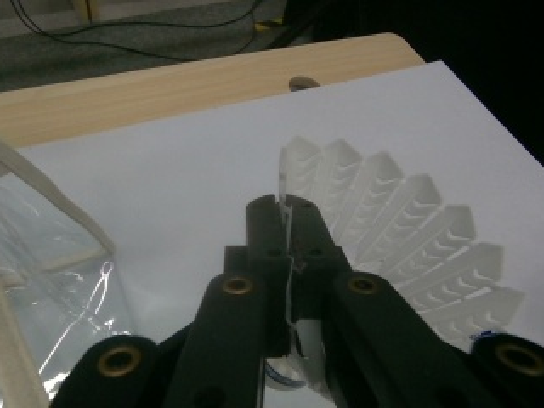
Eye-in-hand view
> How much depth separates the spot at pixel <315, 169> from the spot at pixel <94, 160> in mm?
188
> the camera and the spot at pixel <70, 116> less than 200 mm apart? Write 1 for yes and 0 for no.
0
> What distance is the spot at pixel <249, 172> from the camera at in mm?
401
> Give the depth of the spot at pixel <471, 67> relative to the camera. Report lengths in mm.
1047
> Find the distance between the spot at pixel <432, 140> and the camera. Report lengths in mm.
505
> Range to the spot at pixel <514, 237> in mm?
456
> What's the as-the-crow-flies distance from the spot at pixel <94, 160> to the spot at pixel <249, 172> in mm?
159
